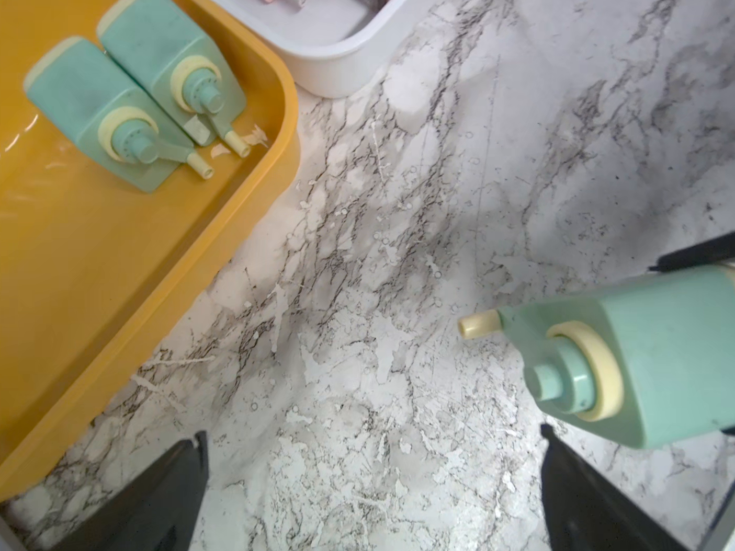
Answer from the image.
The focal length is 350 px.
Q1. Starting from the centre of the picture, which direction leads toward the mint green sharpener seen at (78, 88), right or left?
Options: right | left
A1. left

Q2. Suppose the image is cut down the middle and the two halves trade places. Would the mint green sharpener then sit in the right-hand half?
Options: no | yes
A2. yes

